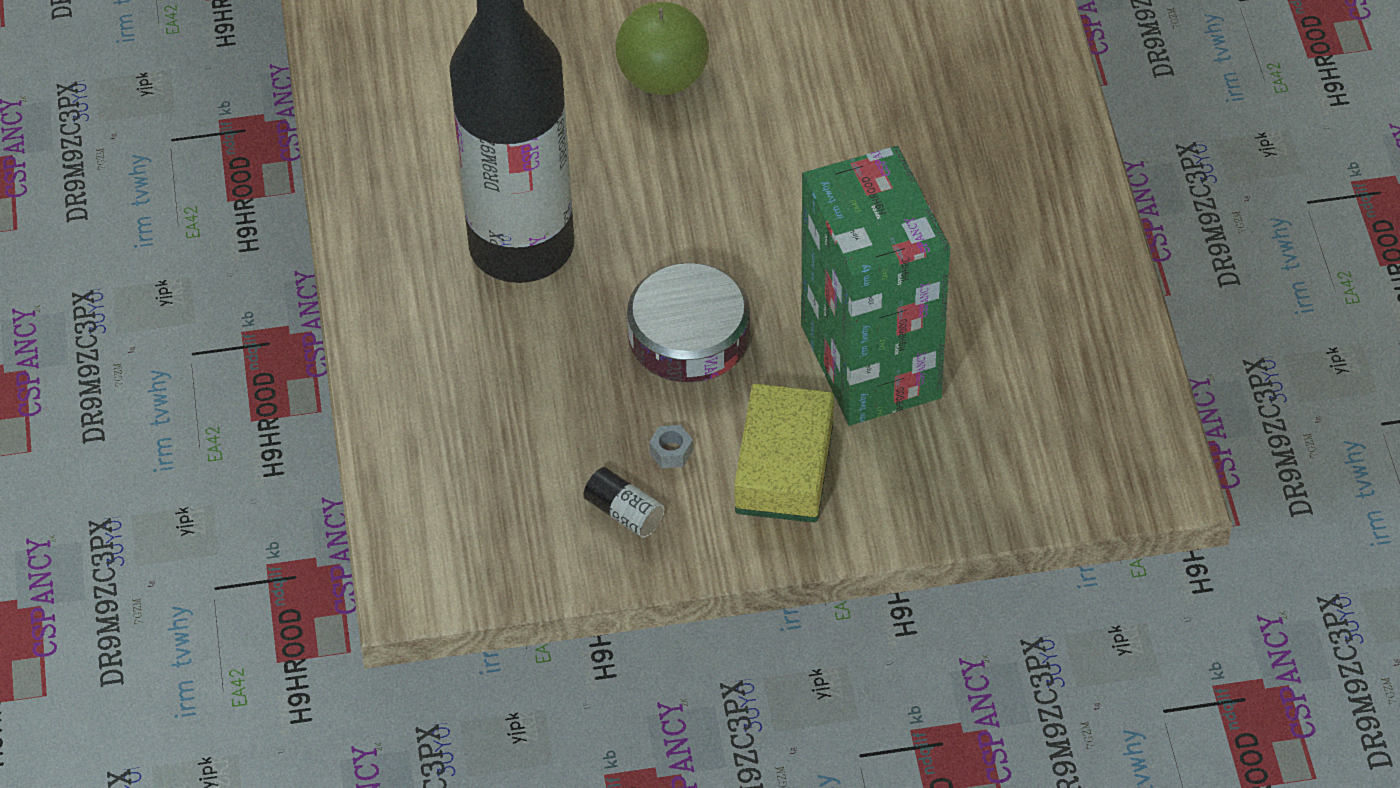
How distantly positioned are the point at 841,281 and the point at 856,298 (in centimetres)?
1.9

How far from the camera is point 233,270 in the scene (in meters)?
3.431

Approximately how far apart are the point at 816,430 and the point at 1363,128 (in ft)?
3.892

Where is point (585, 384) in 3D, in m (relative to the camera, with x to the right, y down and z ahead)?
(-0.079, -0.007, 2.567)

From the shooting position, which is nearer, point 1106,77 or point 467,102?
point 467,102

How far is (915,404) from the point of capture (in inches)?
100.30

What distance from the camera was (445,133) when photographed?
2707 millimetres

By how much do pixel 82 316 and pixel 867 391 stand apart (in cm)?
112.0

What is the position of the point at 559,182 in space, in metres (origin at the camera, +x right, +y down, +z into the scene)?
(-0.097, -0.146, 2.560)

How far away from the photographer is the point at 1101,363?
101.16 inches

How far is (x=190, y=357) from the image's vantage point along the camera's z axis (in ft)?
11.060

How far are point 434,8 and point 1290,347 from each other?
96.4cm

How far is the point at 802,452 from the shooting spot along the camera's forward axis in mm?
2485

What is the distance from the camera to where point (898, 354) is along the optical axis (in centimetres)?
249.5

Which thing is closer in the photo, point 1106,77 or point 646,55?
point 646,55

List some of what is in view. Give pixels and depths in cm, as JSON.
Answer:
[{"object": "sponge", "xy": [784, 453], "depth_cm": 248.5}, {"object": "can", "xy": [688, 322], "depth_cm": 255.3}]

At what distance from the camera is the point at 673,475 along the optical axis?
2519 mm

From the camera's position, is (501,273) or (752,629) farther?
(752,629)
